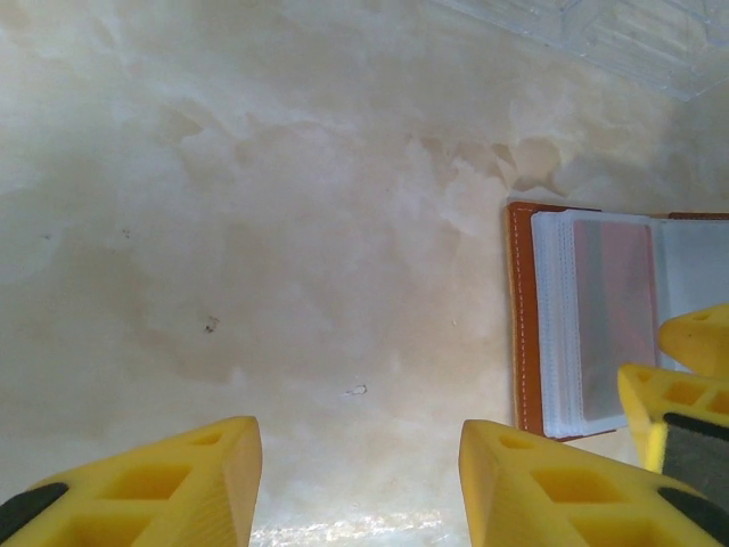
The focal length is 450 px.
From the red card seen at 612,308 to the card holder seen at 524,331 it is 4.6 cm.
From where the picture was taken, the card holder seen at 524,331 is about 18.9 cm away.
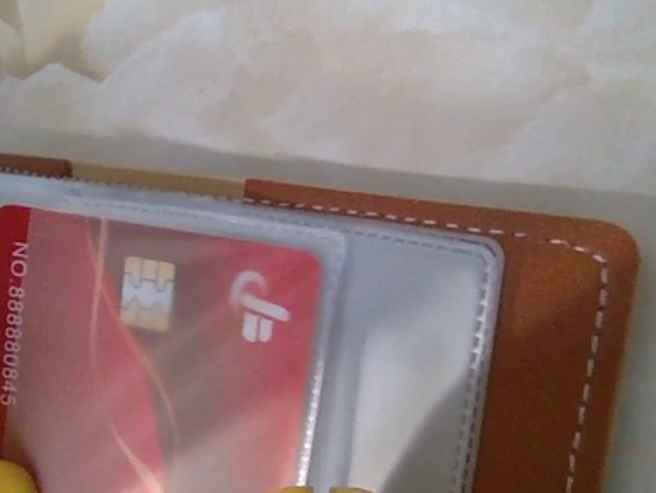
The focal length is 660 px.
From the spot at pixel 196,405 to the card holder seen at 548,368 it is 5.3 cm.
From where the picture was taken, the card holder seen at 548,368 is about 8.3 cm away.
